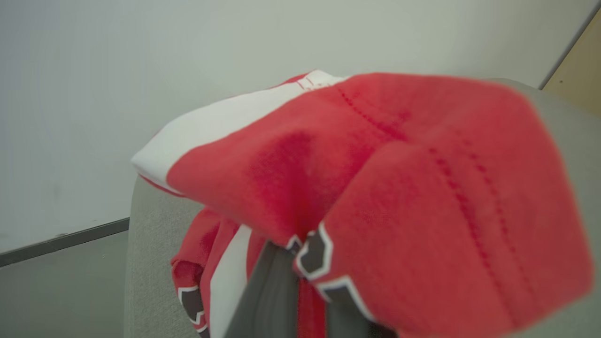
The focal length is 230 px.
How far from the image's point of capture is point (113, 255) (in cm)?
54.3

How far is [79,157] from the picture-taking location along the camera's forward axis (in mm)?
456

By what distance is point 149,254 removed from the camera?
0.727ft

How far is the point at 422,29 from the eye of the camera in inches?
19.34

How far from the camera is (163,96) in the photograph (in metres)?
0.425

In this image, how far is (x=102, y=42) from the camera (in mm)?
337

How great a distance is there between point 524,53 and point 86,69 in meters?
1.047

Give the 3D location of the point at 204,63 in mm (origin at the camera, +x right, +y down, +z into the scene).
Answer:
(-168, -181, 406)

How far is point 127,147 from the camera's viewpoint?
47.7cm

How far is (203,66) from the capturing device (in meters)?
0.410

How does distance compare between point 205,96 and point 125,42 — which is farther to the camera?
point 205,96

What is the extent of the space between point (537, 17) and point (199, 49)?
81.2 centimetres

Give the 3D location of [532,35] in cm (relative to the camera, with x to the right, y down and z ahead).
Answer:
(62.7, -35.8, 60.9)

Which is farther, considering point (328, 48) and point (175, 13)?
point (328, 48)

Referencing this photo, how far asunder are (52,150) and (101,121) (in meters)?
0.119

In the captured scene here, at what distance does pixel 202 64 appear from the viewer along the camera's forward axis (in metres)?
0.407

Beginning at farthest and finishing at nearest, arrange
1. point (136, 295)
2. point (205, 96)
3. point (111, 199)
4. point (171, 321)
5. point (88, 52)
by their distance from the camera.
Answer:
1. point (111, 199)
2. point (205, 96)
3. point (88, 52)
4. point (136, 295)
5. point (171, 321)

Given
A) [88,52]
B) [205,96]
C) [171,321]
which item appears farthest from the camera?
[205,96]

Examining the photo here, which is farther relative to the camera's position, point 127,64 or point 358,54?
point 358,54

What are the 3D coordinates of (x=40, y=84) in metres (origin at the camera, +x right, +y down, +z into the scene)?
(-0.408, -0.129, 0.345)

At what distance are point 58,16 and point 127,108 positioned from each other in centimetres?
15.7

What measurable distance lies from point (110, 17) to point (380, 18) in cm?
44.4

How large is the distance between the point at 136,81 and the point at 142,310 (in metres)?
0.363
